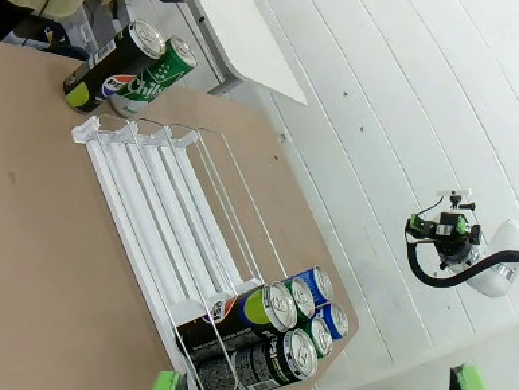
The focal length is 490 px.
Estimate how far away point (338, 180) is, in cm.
201.8
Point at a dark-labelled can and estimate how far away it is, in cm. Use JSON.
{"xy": [284, 361], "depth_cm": 48.8}
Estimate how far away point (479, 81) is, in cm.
171.9
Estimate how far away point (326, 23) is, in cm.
198.5
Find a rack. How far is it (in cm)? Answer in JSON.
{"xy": [153, 172], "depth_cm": 66.8}
